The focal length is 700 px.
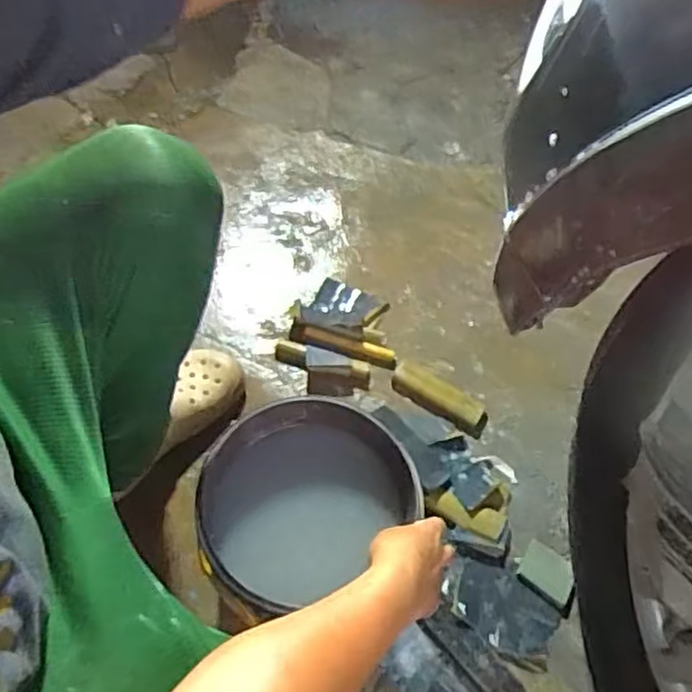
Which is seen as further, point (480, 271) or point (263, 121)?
point (263, 121)

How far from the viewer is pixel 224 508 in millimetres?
790

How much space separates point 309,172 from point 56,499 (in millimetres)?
886

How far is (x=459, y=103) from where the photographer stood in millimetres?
1473

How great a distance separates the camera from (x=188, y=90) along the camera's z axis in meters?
1.41

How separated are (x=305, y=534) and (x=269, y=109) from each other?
35.79 inches

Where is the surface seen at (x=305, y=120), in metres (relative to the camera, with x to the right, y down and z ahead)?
(-0.082, -0.450, 1.393)

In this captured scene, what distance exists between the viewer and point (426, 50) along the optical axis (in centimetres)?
147.1

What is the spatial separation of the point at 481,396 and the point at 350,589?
1.837 ft

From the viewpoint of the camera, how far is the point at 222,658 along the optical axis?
48.4 centimetres

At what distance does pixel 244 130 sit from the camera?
1.35 m

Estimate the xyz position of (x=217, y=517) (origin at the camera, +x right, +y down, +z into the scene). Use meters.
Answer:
(-0.145, 0.193, 0.786)

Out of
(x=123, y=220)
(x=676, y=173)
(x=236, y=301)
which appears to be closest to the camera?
(x=676, y=173)

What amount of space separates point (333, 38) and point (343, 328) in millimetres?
732

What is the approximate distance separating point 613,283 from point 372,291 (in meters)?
0.40

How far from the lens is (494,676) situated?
86.9 centimetres

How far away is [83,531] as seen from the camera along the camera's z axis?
52.7 cm

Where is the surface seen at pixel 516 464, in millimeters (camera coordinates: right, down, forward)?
(253, 175, 1034)

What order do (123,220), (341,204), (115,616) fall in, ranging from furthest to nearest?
(341,204)
(123,220)
(115,616)

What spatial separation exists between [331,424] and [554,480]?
15.88 inches

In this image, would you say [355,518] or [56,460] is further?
[355,518]

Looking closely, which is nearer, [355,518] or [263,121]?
[355,518]

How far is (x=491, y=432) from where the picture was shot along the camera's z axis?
1056 mm
